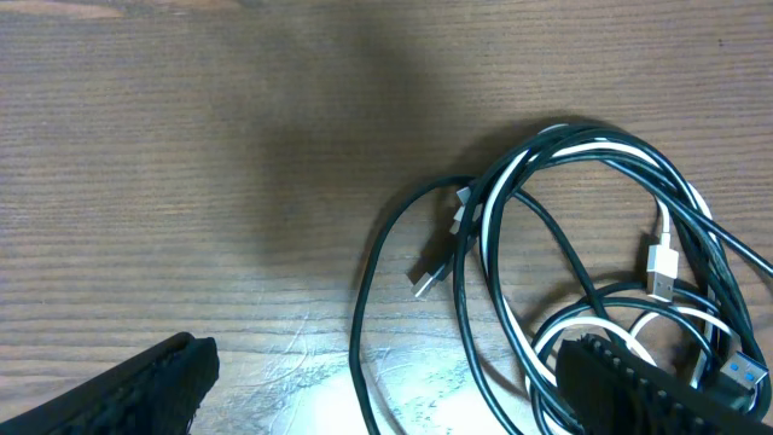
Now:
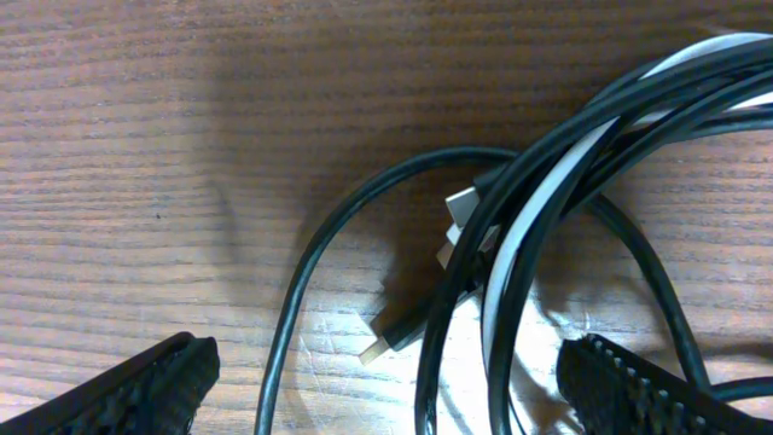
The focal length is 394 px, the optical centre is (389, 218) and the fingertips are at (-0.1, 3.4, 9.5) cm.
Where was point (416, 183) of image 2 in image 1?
[434, 193]
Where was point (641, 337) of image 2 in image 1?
[558, 273]
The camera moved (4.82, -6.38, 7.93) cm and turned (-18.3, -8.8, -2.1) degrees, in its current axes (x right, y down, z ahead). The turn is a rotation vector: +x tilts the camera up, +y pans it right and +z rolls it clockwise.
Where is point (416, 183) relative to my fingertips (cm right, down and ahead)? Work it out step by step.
Match in image 1: (434, 193)
Lens distortion: small
With the camera's turn undone = (434, 193) rotated by (18.3, 8.8, 2.1) degrees = (507, 59)
Shift in y = 59 − 183 = -124 px
Pixels from centre = 59 − 218 = -159 px
Depth = (focal length × move down − pixels from centre × move ahead) / shift = (394 × (-6.38) − (-159) × 7.93) / (-124) = (-2513.72 − (-1260.87)) / (-124) = -1252.85 / (-124) = 10.1 cm
Right of the camera = (x − centre x) × depth / focal length = (416 − 389) × 10.1 / 394 = 0.7 cm
Down from the camera = (y − centre y) × depth / focal length = (183 − 218) × 10.1 / 394 = -0.9 cm
From the fingertips = (right, down, depth) − fingertips = (0.7, -0.9, 10.1) − (-0.1, 3.4, 9.5) = (0.8, -4.3, 0.6) cm
Between the fingers? no
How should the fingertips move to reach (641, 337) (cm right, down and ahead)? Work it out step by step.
Match in image 1: (558, 273)
Lens distortion: small
With the camera's turn undone = (558, 273) rotated by (18.3, 8.8, 2.1) degrees = (637, 153)
Shift in y = 153 − 337 = -184 px
Pixels from centre = 153 − 218 = -65 px
Depth = (focal length × move down − pixels from centre × move ahead) / shift = (394 × (-6.38) − (-65) × 7.93) / (-184) = (-2513.72 − (-515.45)) / (-184) = -1998.27 / (-184) = 10.9 cm
Right of the camera ≈ 7.1 cm
Down from the camera ≈ 3.4 cm
From the fingertips = (right, down, depth) − fingertips = (7.1, 3.4, 10.9) − (-0.1, 3.4, 9.5) = (7.2, 0.0, 1.4) cm
Between the fingers? no
